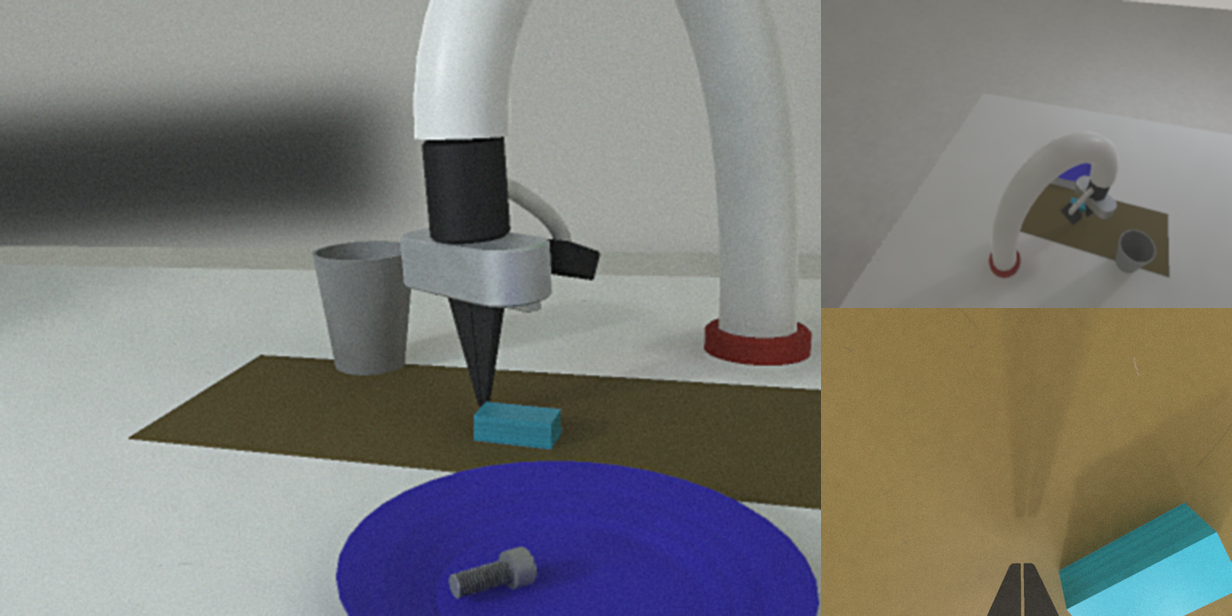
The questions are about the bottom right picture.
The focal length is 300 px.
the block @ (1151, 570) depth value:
10.0 centimeters.
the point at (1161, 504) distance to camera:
11.3 centimeters.
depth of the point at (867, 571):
11.8 centimeters.
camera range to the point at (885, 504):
10.7 centimeters.
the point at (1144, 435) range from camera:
10.2 centimeters.
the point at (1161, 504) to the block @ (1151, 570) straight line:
2.6 centimeters.
